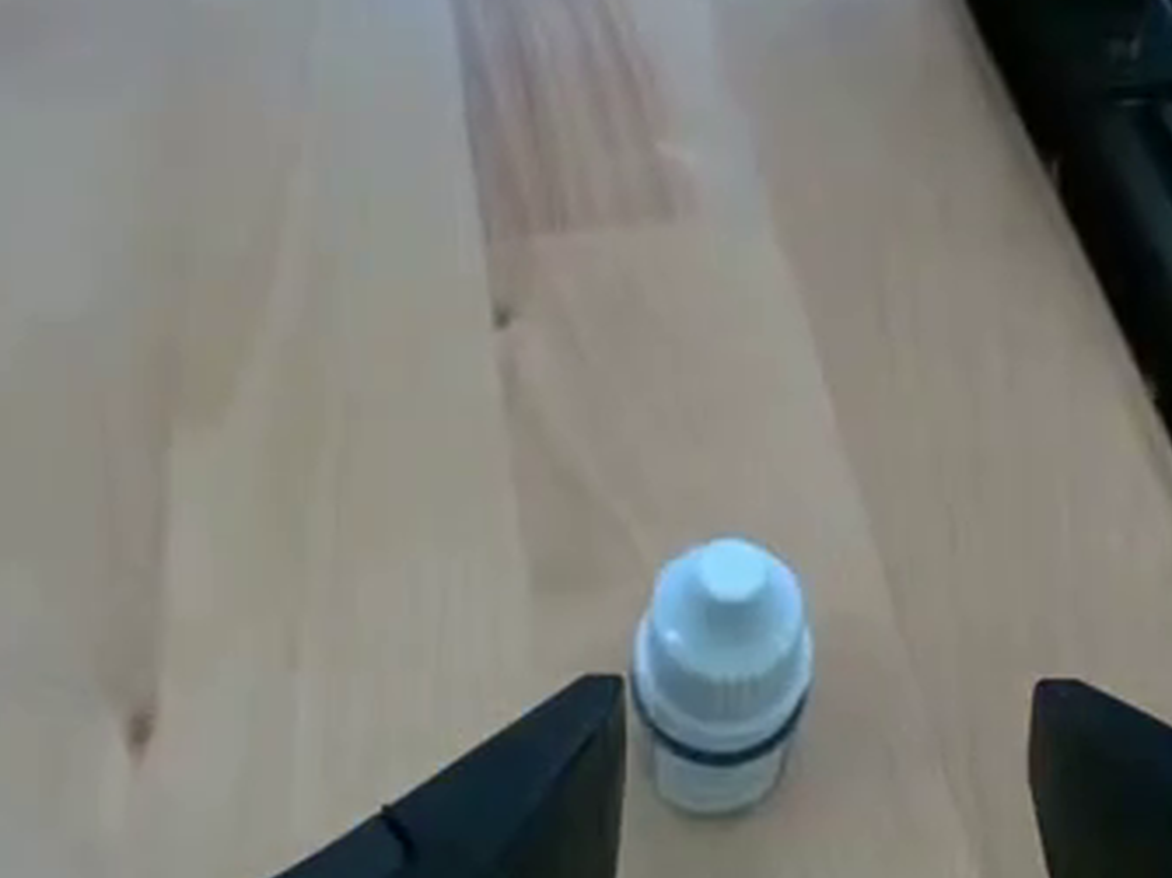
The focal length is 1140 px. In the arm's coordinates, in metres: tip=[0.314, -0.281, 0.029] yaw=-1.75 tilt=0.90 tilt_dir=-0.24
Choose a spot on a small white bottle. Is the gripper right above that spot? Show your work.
Small white bottle: pixel (722, 641)
Going straight down, the gripper lands at: (782, 833)
Offset right in the picture: about -0.010 m
Offset up in the picture: about 0.006 m
Picture right, in the arm's axes = (cos(yaw), sin(yaw)) = (cos(-1.75), sin(-1.75)) = (-0.178, -0.984)
Picture up, in the arm's axes = (-sin(yaw), cos(yaw)) = (0.984, -0.178)
Move = offset right * picture right + offset up * picture up = -0.010 * (-0.178, -0.984) + 0.006 * (0.984, -0.178) = (0.008, 0.009) m
Target = tip + move = (0.314, -0.281) + (0.008, 0.009) = (0.322, -0.272) m
Length of the move = sqrt(0.008^2 + 0.009^2) = 0.012 m
Lined up (within 0.02 m)? 0.012 < 0.02, so yes
